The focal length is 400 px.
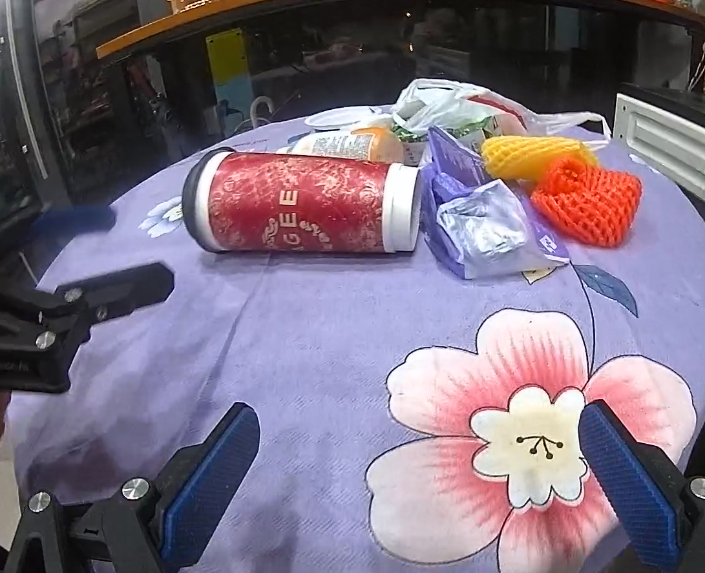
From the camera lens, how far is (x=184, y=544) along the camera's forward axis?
0.229ft

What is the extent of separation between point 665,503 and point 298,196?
0.841 feet

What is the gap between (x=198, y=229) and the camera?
0.292 meters

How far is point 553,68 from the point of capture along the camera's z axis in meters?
1.331

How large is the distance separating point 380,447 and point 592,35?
5.470 feet

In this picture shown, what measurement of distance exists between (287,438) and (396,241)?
14.8cm

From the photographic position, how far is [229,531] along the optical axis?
0.144m

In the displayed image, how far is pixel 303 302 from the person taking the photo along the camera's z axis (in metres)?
0.265

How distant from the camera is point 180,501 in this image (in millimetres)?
74

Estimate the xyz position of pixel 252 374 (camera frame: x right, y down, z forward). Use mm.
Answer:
(-57, 49, 218)

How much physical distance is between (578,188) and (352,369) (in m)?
0.210

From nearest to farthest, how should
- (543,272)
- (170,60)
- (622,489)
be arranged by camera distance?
(622,489), (543,272), (170,60)

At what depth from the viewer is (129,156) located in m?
0.753

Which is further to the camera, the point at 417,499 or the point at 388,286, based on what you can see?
the point at 388,286

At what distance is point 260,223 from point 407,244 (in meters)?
0.105

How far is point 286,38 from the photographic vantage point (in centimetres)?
157.2

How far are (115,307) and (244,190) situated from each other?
160mm

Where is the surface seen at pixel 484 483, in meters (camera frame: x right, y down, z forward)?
(0.052, 0.083, 0.144)

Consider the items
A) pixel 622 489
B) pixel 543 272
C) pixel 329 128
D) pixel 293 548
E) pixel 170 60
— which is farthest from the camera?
pixel 170 60

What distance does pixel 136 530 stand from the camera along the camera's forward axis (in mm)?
61

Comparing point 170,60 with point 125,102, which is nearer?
point 125,102

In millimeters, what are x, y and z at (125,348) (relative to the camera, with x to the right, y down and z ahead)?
(-169, 44, 256)
